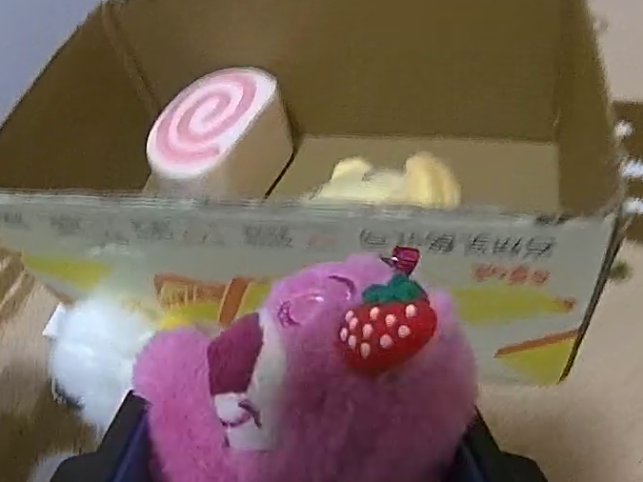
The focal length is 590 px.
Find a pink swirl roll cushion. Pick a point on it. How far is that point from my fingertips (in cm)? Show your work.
Where the fingertips would meet: at (304, 414), depth ~ 12.9 cm
Pink swirl roll cushion: at (220, 131), depth ~ 27.6 cm
Ahead = object depth - fingertip depth = 27.6 - 12.9 = 14.7 cm
Right of the fingertips ~ -3.9 cm
Down from the fingertips ~ -9.5 cm
Total distance = sqrt(ahead**2 + right**2 + down**2) = sqrt(14.7**2 + (-3.9)**2 + (-9.5)**2) = 17.9 cm
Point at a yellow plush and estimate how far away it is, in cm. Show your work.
Location: (396, 184)
Edges: (327, 181), (456, 181)
Span in pixels = 456 - 327 = 129 px
Physical span ~ 5.9 cm
Depth = focal length * physical span / span in pixels = 590 * 5.9 / 129 = 27.0 cm
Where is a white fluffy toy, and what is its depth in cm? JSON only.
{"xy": [96, 355], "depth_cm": 23.3}
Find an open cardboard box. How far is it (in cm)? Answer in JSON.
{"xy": [301, 231], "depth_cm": 17.4}
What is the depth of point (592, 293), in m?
0.168
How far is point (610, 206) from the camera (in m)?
0.141
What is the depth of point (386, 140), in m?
0.323
